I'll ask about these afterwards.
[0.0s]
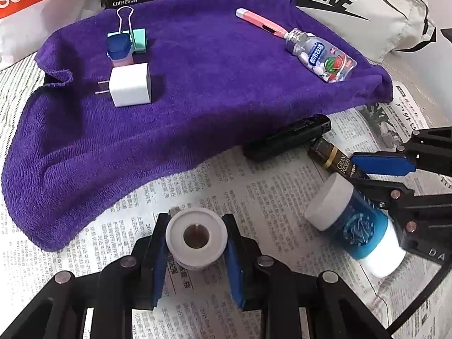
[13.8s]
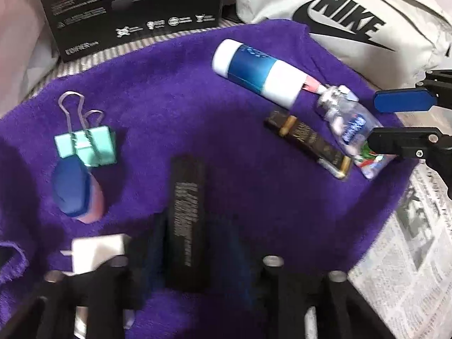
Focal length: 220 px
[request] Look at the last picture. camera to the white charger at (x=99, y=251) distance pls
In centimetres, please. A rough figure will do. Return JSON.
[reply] {"answer_cm": 9}
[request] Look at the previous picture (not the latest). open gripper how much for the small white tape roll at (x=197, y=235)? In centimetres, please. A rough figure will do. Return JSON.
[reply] {"answer_cm": 3}
